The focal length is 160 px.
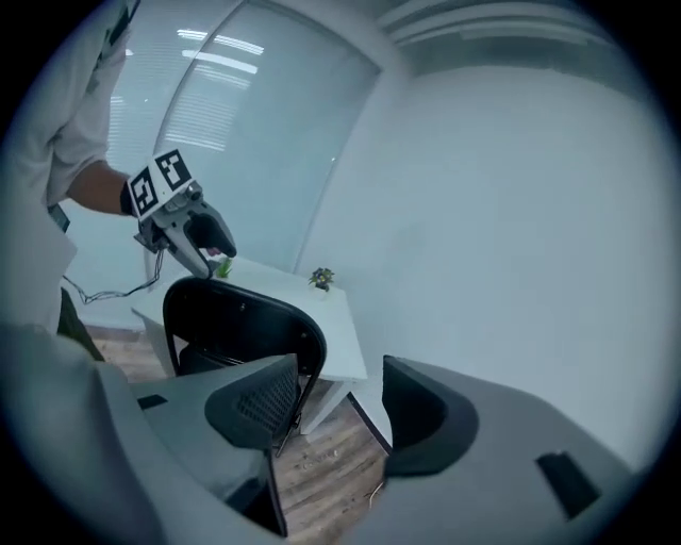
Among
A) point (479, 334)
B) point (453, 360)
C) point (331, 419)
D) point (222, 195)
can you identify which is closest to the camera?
point (479, 334)

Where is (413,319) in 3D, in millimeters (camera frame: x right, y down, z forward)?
(393, 219, 809)

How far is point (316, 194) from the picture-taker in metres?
1.08

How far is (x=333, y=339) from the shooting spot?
1.869 feet

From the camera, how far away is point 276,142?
2.463 feet

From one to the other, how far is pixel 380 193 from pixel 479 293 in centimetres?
87.7

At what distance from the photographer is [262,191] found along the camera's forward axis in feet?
2.89

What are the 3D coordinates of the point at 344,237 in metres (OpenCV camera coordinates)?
(0.030, -0.340, 1.292)

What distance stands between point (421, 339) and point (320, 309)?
548 millimetres

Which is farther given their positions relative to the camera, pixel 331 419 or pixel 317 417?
pixel 331 419

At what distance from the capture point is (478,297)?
0.58 m

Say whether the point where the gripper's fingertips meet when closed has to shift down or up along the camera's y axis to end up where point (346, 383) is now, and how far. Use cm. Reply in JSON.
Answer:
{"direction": "down", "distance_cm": 32.5}

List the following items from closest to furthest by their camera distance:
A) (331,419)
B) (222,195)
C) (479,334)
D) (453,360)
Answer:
1. (479,334)
2. (453,360)
3. (222,195)
4. (331,419)

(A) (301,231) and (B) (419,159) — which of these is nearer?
(B) (419,159)

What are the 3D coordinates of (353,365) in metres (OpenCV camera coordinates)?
(0.044, 0.288, 0.496)

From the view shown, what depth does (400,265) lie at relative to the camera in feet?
2.94

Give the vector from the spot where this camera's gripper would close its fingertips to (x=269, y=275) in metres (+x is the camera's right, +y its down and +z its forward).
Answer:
(-0.348, -0.074, 0.658)

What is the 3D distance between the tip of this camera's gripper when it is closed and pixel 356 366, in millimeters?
463

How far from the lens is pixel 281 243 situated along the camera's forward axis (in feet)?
3.75

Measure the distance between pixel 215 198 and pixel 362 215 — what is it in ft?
3.26

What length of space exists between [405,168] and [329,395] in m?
1.33

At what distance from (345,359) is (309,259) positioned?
970 millimetres

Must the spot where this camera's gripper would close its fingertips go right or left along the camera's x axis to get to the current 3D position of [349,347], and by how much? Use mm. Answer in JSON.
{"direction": "right", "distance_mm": 40}

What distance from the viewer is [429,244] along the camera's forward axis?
0.77m

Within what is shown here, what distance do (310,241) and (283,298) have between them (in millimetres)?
706

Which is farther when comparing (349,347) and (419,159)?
(419,159)

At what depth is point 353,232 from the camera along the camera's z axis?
3.986 ft
